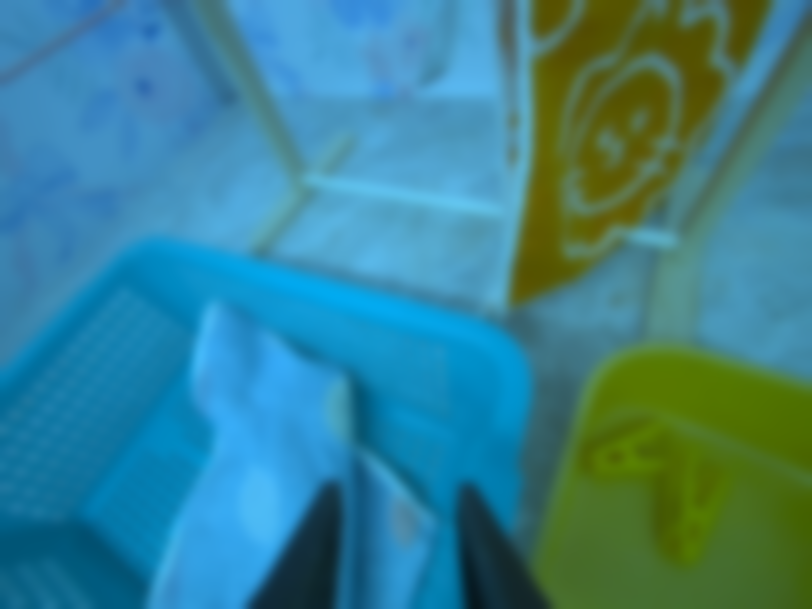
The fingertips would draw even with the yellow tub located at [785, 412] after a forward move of 0.082 meters.
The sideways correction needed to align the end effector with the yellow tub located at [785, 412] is 0.206 meters right.
